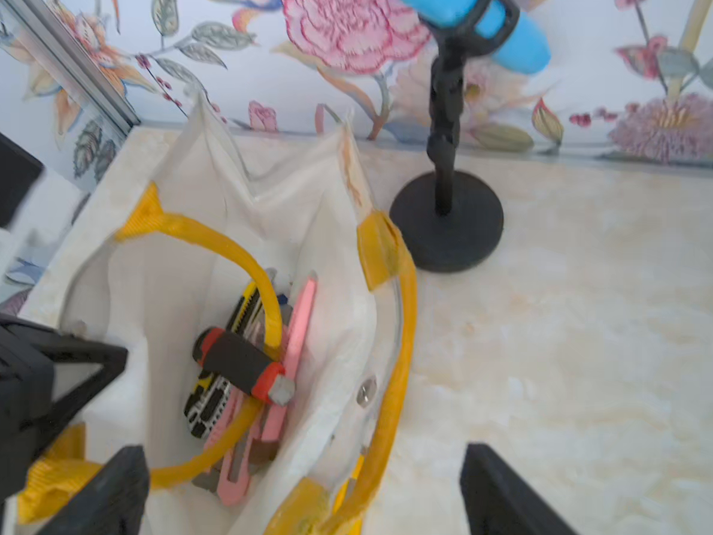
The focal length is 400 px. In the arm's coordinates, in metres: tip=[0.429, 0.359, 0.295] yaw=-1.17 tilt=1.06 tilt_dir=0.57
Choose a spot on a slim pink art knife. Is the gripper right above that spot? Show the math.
Slim pink art knife: pixel (290, 349)
Going straight down, the gripper lands at: (407, 510)
Error right in the image ≈ -0.075 m
Error up in the image ≈ 0.103 m
Image right, in the arm's axes = (cos(yaw), sin(yaw)) = (cos(-1.17), sin(-1.17)) = (0.390, -0.921)
Image up, in the arm's axes = (-sin(yaw), cos(yaw)) = (0.921, 0.390)
Move = error right × image right + error up × image up = -0.075 × (0.390, -0.921) + 0.103 × (0.921, 0.390) = (0.066, 0.109) m
New position = tip + move = (0.429, 0.359) + (0.066, 0.109) = (0.495, 0.468) m
Distance to move = √(0.066² + 0.109²) = 0.127 m
Lined up (within 0.02 m)? 0.127 ≥ 0.02, so no
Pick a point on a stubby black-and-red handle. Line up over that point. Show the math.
Stubby black-and-red handle: pixel (240, 362)
Going straight down, the gripper lands at: (407, 510)
Error right in the image ≈ -0.119 m
Error up in the image ≈ 0.096 m
Image right, in the arm's axes = (cos(yaw), sin(yaw)) = (cos(-1.17), sin(-1.17)) = (0.390, -0.921)
Image up, in the arm's axes = (-sin(yaw), cos(yaw)) = (0.921, 0.390)
Move = error right × image right + error up × image up = -0.119 × (0.390, -0.921) + 0.096 × (0.921, 0.390) = (0.042, 0.147) m
New position = tip + move = (0.429, 0.359) + (0.042, 0.147) = (0.471, 0.506) m
Distance to move = √(0.042² + 0.147²) = 0.153 m
Lined up before the move (within 0.02 m)? 0.153 ≥ 0.02, so no
